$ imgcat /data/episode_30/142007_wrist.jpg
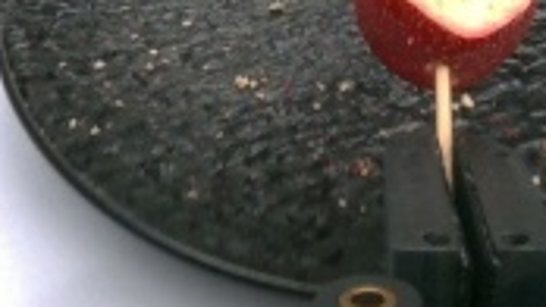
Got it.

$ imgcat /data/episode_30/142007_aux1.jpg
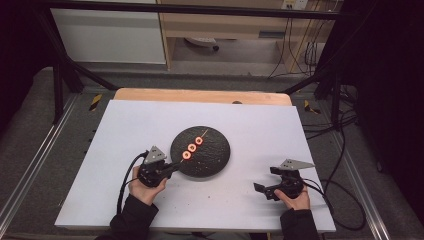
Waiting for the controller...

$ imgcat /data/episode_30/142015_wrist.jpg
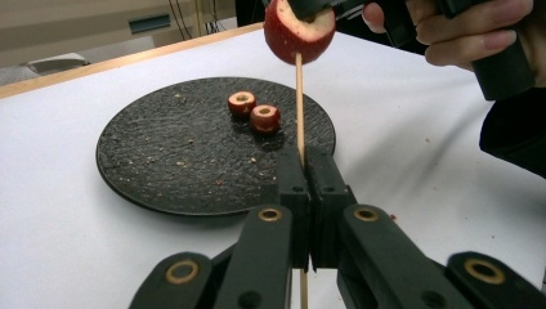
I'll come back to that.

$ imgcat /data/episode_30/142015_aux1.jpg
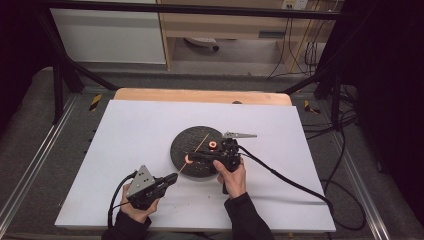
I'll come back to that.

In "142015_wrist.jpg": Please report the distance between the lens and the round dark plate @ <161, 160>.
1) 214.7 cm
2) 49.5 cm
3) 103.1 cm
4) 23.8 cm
4)
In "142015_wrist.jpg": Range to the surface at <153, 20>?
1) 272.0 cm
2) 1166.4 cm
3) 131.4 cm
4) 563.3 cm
3)
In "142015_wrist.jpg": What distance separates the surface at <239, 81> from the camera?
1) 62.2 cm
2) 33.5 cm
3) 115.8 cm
2)
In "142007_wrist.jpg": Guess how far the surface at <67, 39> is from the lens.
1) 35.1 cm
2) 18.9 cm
2)
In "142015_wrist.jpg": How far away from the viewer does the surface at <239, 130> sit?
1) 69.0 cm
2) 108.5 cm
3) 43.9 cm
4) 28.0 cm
4)
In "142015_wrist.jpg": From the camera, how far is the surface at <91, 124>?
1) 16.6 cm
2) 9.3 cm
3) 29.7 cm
3)
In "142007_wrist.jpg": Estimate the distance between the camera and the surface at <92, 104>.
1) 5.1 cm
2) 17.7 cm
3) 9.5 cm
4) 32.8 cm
2)
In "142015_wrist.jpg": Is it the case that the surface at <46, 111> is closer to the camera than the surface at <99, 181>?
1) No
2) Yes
1)
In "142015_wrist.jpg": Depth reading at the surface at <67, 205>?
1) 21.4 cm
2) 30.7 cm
1)
